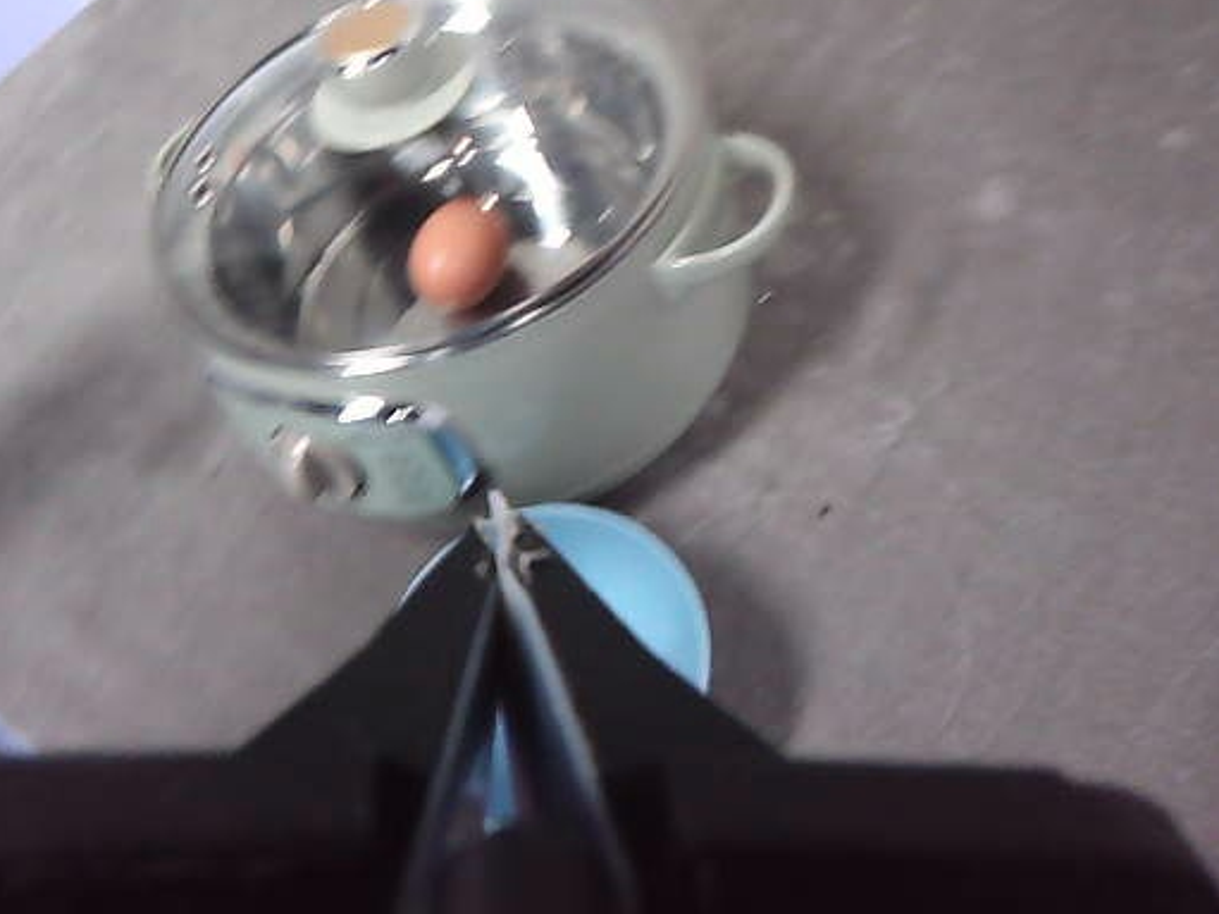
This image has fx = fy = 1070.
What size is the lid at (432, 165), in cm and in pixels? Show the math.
True size ≈ 22.7 cm
Opposite edges: (179, 293), (676, 44)
Size in pixels = √((676 − 179)² + (293 − 44)²) = 556 px
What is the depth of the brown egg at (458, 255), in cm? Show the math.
True size ≈ 4.9 cm
Opposite edges: (434, 303), (483, 207)
Size in pixels = √((483 − 434)² + (303 − 207)²) = 108 px
Distance = focal length × true size / size in pixels = 1070 × 4.9 / 108 = 48.5 cm
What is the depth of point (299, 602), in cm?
48.8
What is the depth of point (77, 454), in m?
0.59
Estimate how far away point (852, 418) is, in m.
0.47
